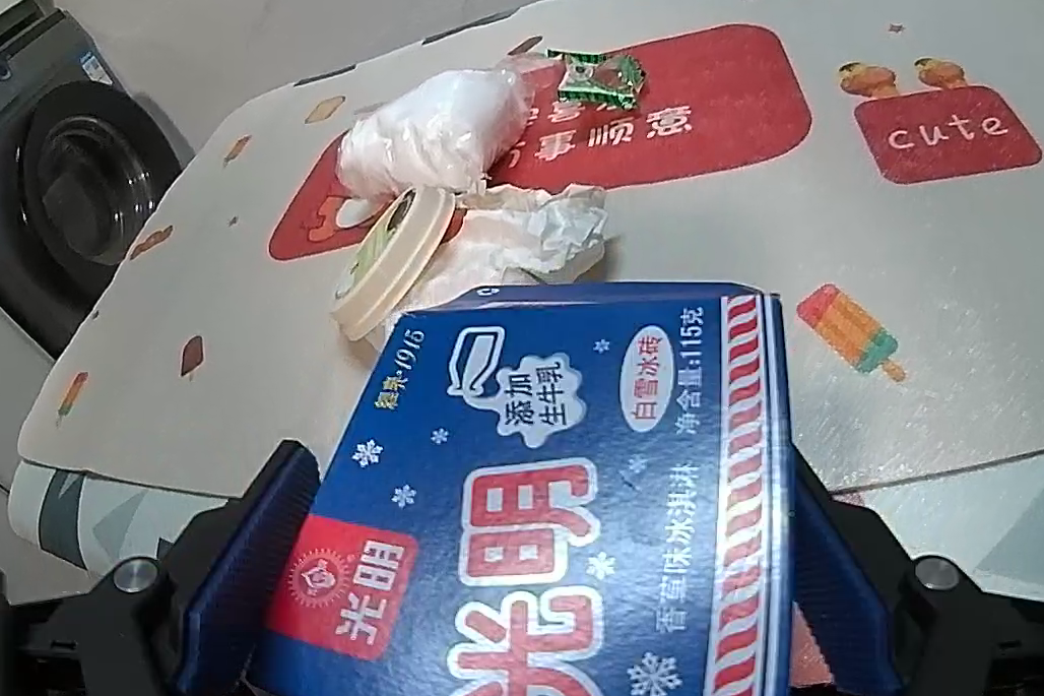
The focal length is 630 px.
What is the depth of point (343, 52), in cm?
122.9
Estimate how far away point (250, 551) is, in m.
0.08
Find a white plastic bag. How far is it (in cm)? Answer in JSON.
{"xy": [434, 131], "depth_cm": 33.8}
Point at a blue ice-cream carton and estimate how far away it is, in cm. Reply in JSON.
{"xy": [546, 527], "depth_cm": 8.9}
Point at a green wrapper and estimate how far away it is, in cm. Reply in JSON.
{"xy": [596, 73], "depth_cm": 37.8}
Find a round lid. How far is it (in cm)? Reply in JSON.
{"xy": [398, 263], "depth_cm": 27.3}
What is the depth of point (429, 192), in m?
0.29
